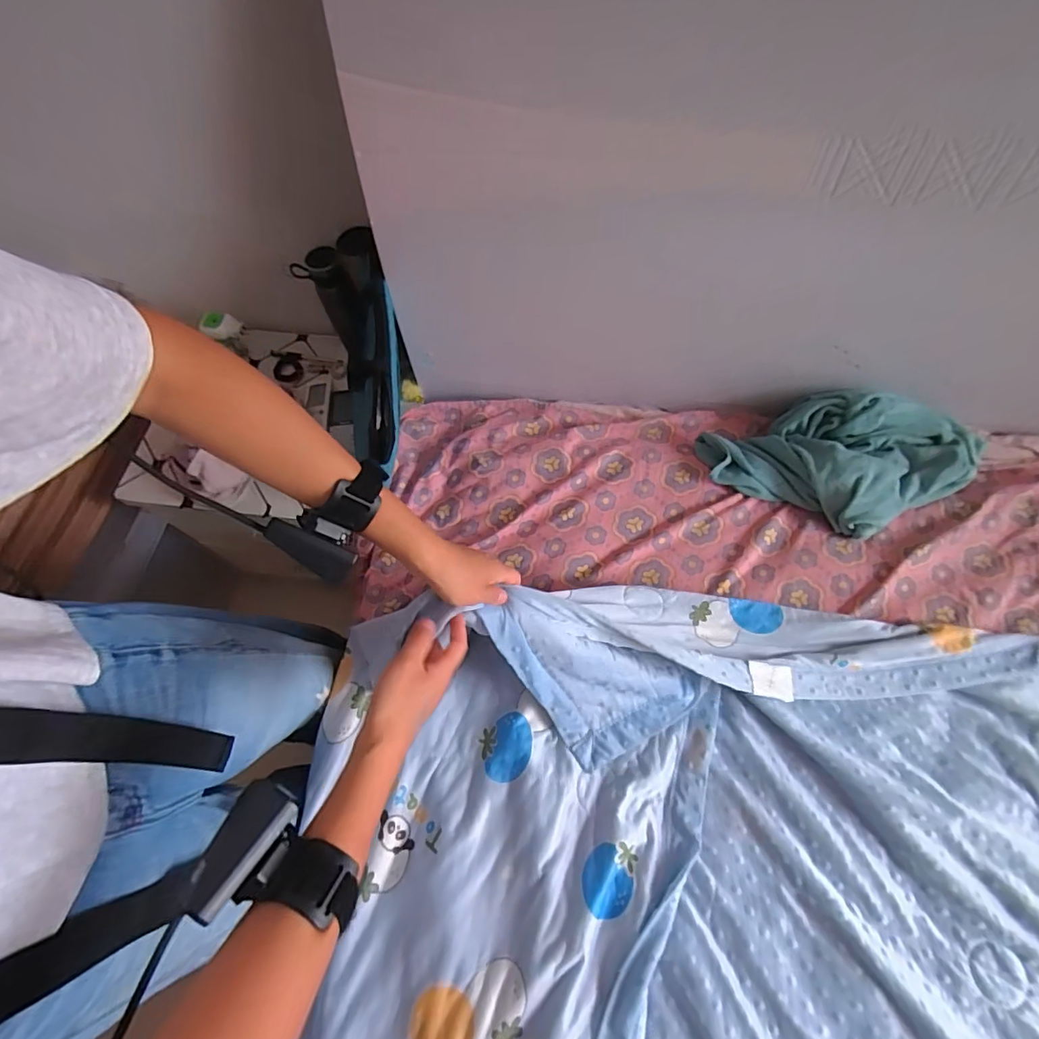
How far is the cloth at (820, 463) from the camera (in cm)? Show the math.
Edge pixels: (695, 451), (982, 442)
True span ~ 40.8 cm
Apparent span = sqrt((982 - 695)**2 + (451 - 442)**2) = 287 px
Focal length ~ 510 px
Distance from the camera = focal length * true span / apparent span = 510 * 40.8 / 287 = 72.5 cm
